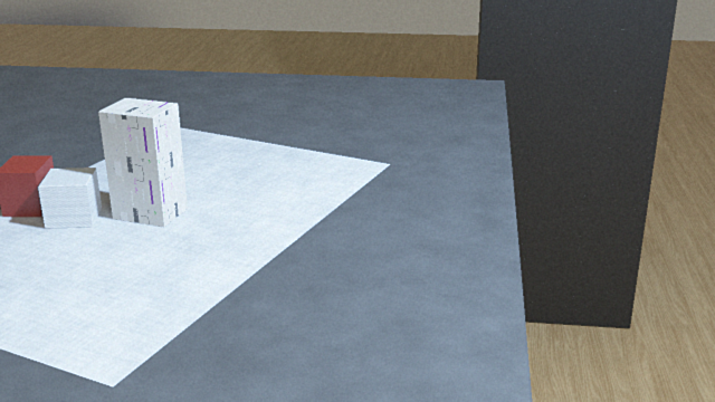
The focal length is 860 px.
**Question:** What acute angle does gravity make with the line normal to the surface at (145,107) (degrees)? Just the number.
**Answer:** 0

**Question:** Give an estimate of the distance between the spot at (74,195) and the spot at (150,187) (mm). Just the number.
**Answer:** 99

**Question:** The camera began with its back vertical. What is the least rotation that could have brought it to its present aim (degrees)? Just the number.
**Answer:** 24

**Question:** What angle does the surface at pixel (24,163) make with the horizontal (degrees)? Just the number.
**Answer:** 0

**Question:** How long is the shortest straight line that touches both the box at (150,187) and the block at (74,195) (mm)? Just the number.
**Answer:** 22

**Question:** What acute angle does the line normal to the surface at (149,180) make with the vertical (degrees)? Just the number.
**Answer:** 90

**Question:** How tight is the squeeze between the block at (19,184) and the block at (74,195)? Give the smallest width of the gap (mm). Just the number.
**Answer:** 11

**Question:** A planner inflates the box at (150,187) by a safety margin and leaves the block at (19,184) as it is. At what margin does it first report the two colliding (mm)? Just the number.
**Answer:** 98

